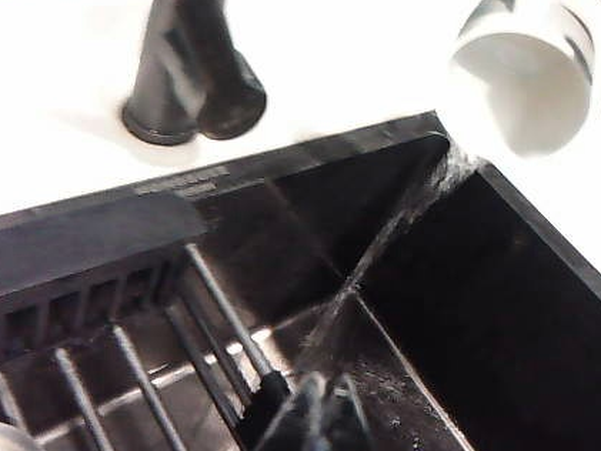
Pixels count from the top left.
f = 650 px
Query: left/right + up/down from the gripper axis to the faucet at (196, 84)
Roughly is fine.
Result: Left 9 cm, down 6 cm
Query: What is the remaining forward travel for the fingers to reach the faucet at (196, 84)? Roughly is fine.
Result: 24 cm
